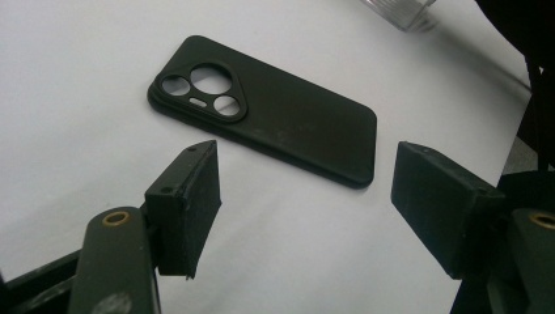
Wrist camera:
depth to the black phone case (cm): 21
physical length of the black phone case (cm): 16
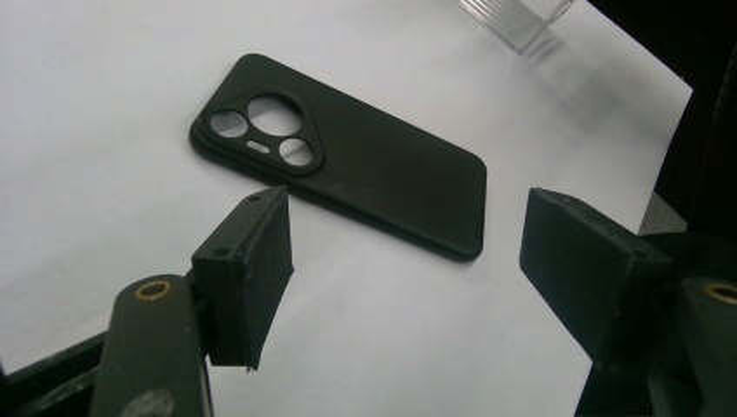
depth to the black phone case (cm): 21
